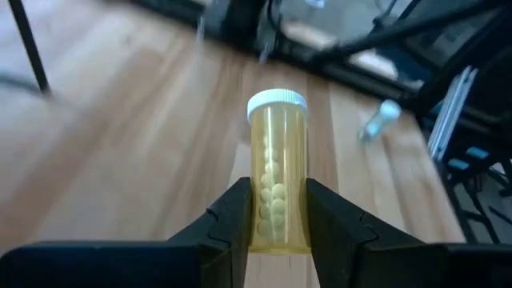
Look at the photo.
Prompt: Would you mind estimating how wide the yellow pill bottle is? Measure in centimetres. Format: JSON
Response: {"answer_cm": 2.2}

Prompt: Okay, and how long is the yellow pill bottle? Measure in centimetres. Format: JSON
Response: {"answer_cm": 6.7}

Prompt: Say which is more distant from the camera: the yellow pill bottle or the white cap near (390, 110). Format: JSON
Response: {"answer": "white cap"}

